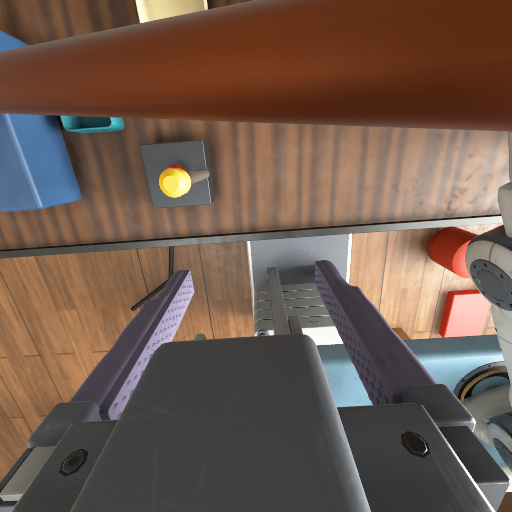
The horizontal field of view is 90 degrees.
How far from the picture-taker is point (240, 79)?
92 mm

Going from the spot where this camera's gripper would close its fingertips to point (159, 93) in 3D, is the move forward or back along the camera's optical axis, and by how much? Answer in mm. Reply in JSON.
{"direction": "back", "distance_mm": 54}

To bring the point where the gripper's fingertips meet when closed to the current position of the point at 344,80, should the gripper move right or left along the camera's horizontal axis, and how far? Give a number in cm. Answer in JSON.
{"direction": "right", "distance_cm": 2.9}

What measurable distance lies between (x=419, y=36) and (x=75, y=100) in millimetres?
170

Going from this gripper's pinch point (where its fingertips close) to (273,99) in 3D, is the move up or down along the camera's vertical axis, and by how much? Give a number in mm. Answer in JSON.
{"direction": "up", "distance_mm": 71}

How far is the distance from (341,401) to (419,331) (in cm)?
171.7

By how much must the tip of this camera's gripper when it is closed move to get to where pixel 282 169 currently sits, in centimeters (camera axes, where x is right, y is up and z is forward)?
(6.3, 21.4, 41.8)

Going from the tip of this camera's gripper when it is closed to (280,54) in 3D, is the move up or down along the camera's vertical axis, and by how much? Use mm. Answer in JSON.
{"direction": "up", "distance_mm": 79}

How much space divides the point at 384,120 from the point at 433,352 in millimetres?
476

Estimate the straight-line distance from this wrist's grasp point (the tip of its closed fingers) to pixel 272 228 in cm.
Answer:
47.8

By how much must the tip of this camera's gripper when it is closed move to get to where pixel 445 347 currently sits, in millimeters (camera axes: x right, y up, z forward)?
(328, -144, 267)

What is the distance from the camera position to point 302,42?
78 millimetres

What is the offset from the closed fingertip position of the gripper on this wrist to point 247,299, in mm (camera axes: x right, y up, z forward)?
(-56, -281, 1542)

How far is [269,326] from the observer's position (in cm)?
107.8

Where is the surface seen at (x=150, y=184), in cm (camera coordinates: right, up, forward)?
(-22.5, 15.3, 54.0)

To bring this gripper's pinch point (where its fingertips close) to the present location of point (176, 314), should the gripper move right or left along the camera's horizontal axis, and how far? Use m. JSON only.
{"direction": "left", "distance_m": 0.040}

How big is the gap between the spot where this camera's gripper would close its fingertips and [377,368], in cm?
9.9

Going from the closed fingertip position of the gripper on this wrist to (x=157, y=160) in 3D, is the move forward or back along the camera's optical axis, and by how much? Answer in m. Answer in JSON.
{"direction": "forward", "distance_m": 0.354}

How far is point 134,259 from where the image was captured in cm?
160.2

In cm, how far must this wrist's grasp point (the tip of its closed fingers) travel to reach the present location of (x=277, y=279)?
108.4
